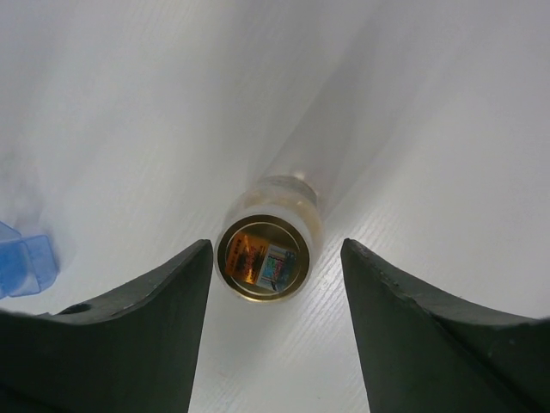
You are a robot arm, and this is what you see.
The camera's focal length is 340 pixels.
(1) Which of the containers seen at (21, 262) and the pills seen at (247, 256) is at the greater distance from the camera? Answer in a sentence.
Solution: Of the containers seen at (21, 262) and the pills seen at (247, 256), the more remote from the camera is the containers.
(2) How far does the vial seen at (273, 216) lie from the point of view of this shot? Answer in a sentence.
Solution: The z-distance from the camera to the vial seen at (273, 216) is 0.128 m.
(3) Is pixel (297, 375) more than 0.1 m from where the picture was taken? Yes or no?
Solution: Yes.
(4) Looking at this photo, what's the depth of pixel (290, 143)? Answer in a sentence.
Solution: Along the camera's viewing axis, pixel (290, 143) is 0.215 m out.
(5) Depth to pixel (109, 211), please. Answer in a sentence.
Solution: In camera coordinates, pixel (109, 211) has a depth of 0.236 m.
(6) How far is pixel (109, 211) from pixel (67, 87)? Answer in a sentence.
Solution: The Euclidean distance from pixel (109, 211) to pixel (67, 87) measures 0.087 m.
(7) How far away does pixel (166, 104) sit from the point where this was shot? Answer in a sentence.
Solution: Pixel (166, 104) appears at a camera distance of 0.218 m.
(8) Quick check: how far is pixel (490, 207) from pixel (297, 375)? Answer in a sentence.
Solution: Pixel (490, 207) and pixel (297, 375) are 0.176 m apart.
